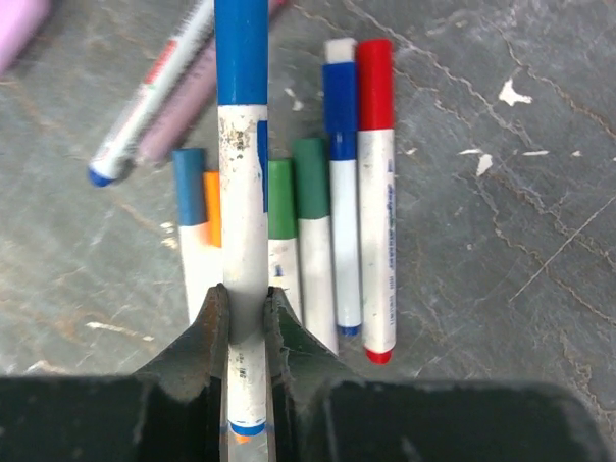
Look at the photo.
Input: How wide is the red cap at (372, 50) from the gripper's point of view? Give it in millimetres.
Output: 12 millimeters
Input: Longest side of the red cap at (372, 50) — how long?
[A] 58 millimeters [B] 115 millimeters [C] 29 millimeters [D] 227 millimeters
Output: C
